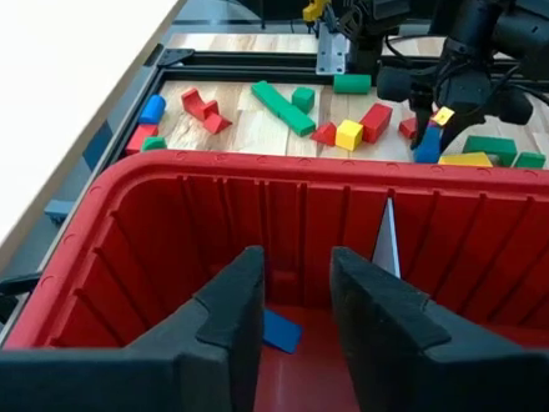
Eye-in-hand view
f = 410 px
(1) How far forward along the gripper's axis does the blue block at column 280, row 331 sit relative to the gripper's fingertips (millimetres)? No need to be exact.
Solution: About 234 mm.
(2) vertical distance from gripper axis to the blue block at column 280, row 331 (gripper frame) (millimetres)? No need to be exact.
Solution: I'd say 210 mm down.
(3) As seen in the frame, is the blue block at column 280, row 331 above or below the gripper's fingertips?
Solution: The blue block at column 280, row 331 appears below the gripper's fingertips in the frame.
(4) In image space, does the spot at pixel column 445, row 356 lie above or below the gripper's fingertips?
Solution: In the 2D image, the spot at pixel column 445, row 356 is below the gripper's fingertips.
